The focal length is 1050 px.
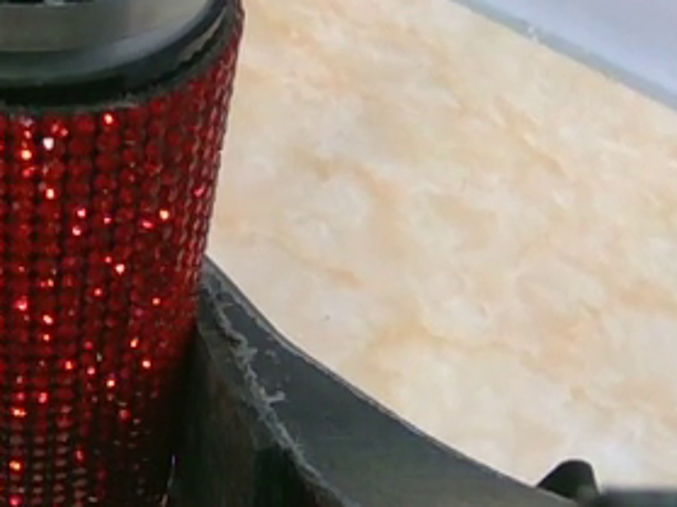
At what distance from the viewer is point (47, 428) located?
0.353 feet

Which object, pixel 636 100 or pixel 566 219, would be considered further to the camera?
pixel 636 100

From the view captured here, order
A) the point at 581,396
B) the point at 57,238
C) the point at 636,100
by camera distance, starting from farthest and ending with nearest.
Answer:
the point at 636,100 > the point at 581,396 > the point at 57,238

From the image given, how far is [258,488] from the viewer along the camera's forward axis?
82 millimetres

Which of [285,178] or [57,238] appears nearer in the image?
[57,238]

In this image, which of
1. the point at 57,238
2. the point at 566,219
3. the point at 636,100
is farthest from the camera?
the point at 636,100

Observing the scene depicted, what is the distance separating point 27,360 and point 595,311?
0.40 m

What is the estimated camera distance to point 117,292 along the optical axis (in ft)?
0.33

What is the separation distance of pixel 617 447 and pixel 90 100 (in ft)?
1.27

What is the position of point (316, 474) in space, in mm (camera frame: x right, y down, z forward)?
(-2, 16, 79)

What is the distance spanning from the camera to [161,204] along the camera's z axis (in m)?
0.10

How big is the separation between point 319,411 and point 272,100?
1.335 ft

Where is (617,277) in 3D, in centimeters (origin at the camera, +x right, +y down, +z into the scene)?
(11.5, 0.9, 49.8)

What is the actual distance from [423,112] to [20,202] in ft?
1.46

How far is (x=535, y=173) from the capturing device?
1.714 ft

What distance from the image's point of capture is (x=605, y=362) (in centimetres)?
46.7

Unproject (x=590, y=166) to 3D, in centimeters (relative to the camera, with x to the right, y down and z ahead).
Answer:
(11.4, -4.3, 53.9)

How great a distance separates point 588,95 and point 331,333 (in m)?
0.22

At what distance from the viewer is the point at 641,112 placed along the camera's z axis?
575mm

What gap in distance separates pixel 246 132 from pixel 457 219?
9.9 centimetres

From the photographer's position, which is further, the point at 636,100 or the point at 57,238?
the point at 636,100

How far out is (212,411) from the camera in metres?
0.10

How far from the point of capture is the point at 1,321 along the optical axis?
0.10 metres
